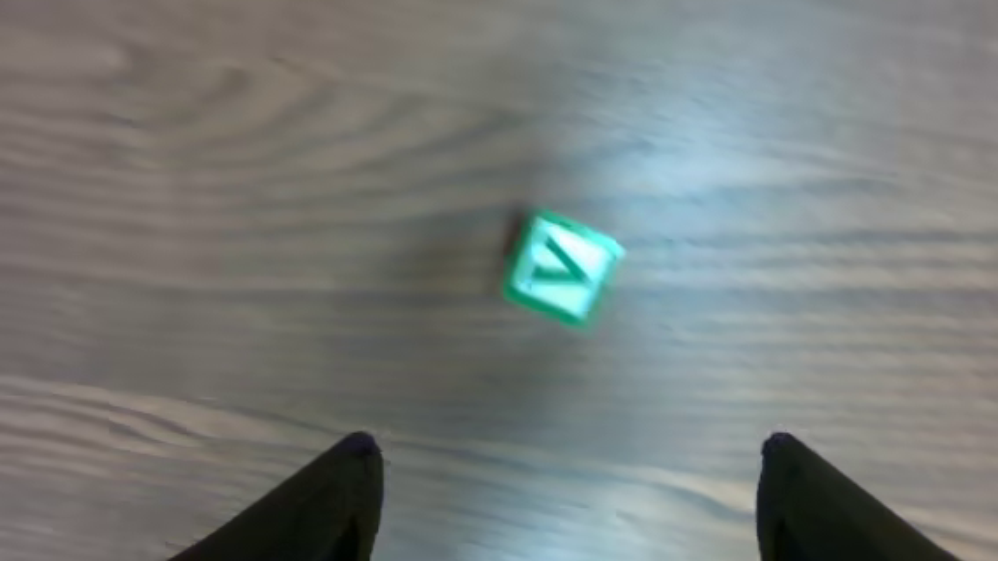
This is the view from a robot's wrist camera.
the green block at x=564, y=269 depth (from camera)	17.6cm
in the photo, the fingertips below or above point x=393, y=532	above
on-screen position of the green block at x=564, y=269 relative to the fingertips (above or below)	above
